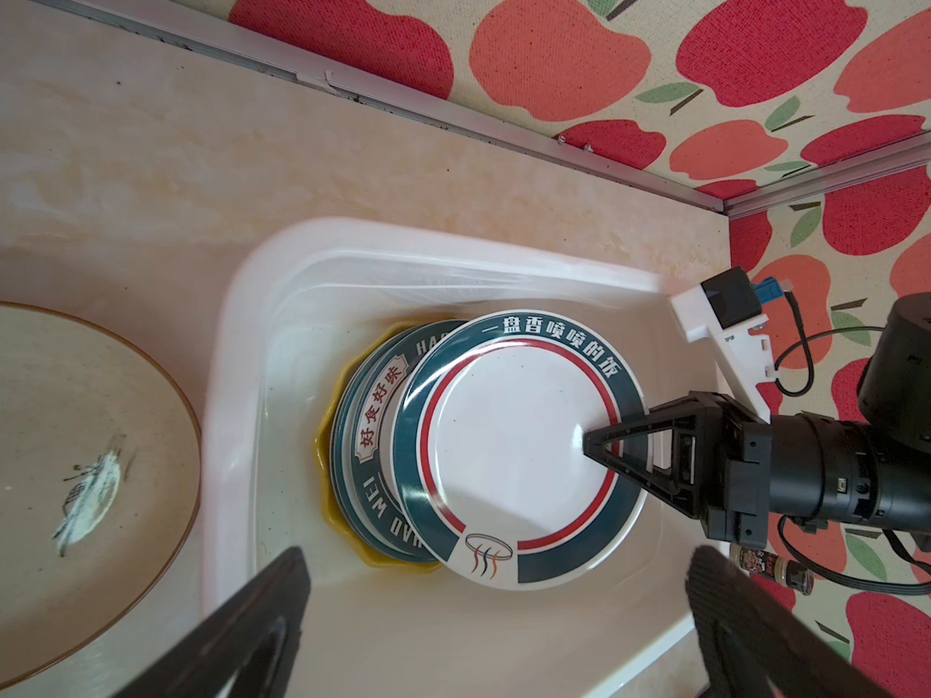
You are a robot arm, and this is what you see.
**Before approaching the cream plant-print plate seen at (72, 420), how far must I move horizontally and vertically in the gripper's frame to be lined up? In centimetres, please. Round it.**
Left: 25 cm, down: 5 cm

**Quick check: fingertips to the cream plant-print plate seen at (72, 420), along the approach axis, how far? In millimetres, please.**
119 mm

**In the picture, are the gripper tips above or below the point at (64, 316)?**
Below

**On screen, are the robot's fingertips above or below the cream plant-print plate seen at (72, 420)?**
Below

